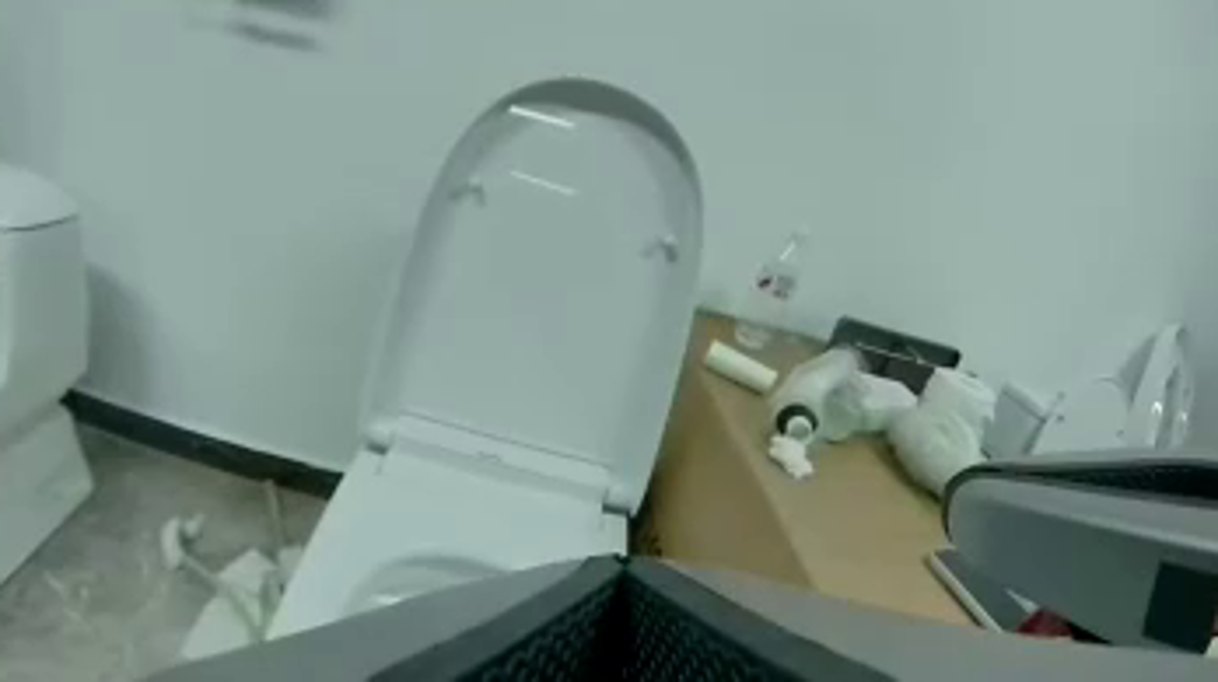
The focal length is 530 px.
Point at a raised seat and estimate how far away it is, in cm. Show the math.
Location: (544, 271)
Endpoints: (379, 337), (659, 436)
Size in pixels = sqrt((659 - 379)^2 + (436 - 337)^2) = 297 px
Actual size: about 38.9 cm
Depth = focal length * actual size / size in pixels = 530 * 38.9 / 297 = 69.4 cm
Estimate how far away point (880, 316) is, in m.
1.038
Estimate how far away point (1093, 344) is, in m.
1.169
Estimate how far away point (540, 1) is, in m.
0.778
